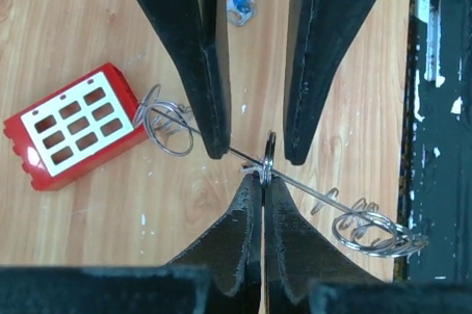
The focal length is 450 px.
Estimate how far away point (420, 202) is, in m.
0.380
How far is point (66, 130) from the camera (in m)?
0.348
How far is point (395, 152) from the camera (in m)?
0.385
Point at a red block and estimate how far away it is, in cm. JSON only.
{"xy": [71, 132], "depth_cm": 34.9}
